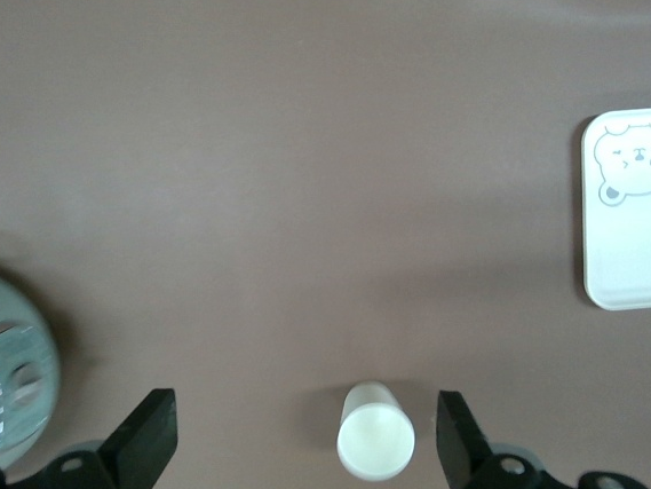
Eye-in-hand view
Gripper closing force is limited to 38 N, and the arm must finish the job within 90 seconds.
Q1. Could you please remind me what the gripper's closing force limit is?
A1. 38 N

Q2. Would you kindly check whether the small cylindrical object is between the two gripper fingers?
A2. Yes, it is.

Q3. What distance is the surface at (x=533, y=14) from the camera at? I need it in inches. Use a full sentence.
A3. The surface at (x=533, y=14) lies at roughly 18.8 in from the camera.

Q4. I'd like to know the distance between the surface at (x=411, y=470) and the cup at (x=376, y=435). I need it in inches. Use a full sentence.
A4. Between the surface at (x=411, y=470) and the cup at (x=376, y=435), the distance is 5.5 in.

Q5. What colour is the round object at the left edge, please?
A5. The round object at the left edge is pale green.

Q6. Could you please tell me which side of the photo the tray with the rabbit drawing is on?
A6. The drawing looks like a bear rather than a rabbit, and its tray is on the right side.

Q7. Less than 30 in between the lens and the cup at (x=376, y=435)?
A7. Yes

